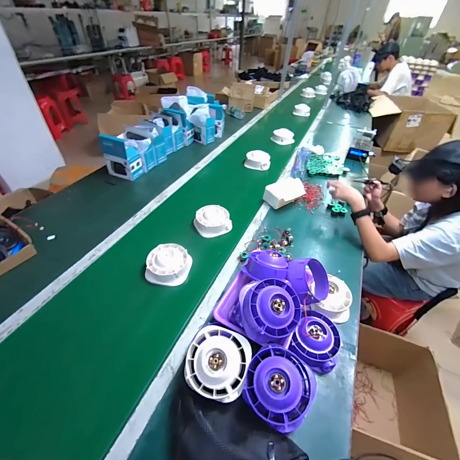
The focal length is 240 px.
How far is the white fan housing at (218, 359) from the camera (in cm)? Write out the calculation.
Endpoints: (226, 328), (206, 398)
Physical span ~ 16.1 cm
Apparent span = sqrt((226 - 206)**2 + (398 - 328)**2) = 73 px
Depth = focal length * physical span / apparent span = 240 * 16.1 / 73 = 52.9 cm
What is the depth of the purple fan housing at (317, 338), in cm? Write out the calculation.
Endpoints: (330, 319), (307, 364)
Physical span ~ 12.9 cm
Apparent span = sqrt((330 - 307)**2 + (364 - 319)**2) = 51 px
Depth = focal length * physical span / apparent span = 240 * 12.9 / 51 = 60.7 cm
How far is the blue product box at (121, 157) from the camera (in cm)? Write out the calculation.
Endpoints: (99, 135), (143, 173)
Physical span ~ 26.9 cm
Apparent span = sqrt((143 - 99)**2 + (173 - 135)**2) = 58 px
Depth = focal length * physical span / apparent span = 240 * 26.9 / 58 = 111.3 cm
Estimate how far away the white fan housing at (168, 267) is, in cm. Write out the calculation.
Endpoints: (145, 263), (192, 263)
Physical span ~ 15.5 cm
Apparent span = 192 - 145 = 47 px
Depth = focal length * physical span / apparent span = 240 * 15.5 / 47 = 79.1 cm
